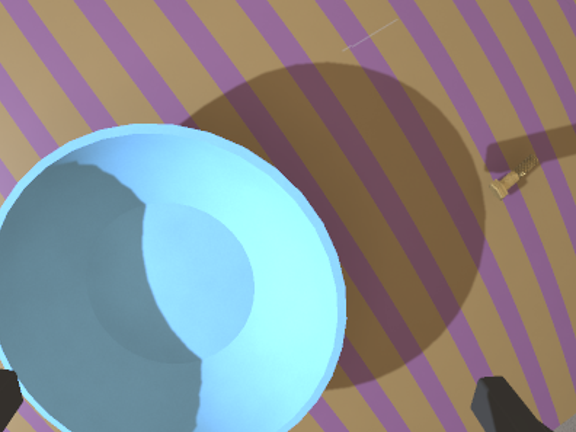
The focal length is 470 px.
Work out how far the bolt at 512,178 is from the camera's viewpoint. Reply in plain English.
The bolt at 512,178 has a depth from the camera of 176 millimeters.
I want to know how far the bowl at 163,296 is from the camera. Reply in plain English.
The estimated depth of the bowl at 163,296 from the camera is 178 millimeters.
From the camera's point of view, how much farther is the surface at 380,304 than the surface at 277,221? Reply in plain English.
Along the optical axis, the surface at 380,304 is offset behind the surface at 277,221 by 29 millimeters.
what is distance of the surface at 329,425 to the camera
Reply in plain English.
Along the camera's viewing axis, the surface at 329,425 is 200 millimeters out.
